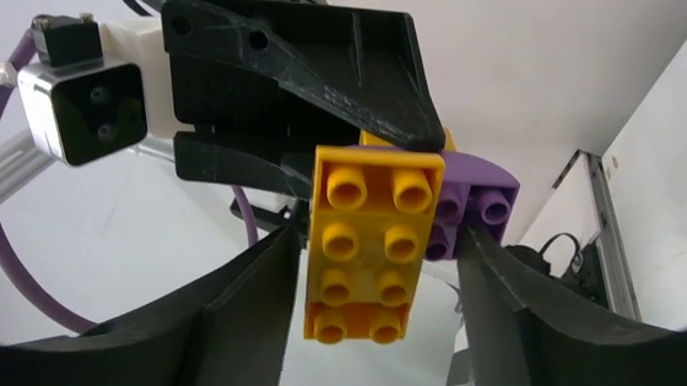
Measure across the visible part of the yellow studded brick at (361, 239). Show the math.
Actual span: about 3.3 cm
Opposite edges: (309, 235), (426, 246)
Span in pixels = sqrt((426 - 309)^2 + (246 - 235)^2) = 118 px
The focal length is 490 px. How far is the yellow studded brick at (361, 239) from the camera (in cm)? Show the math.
Distance = focal length * actual span / span in pixels = 490 * 3.3 / 118 = 13.7 cm
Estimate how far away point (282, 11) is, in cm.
20.0
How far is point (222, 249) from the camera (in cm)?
107.9
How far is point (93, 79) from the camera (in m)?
0.21
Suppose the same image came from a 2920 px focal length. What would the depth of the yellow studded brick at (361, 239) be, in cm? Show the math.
Distance = focal length * actual span / span in pixels = 2920 * 3.3 / 118 = 81.7 cm
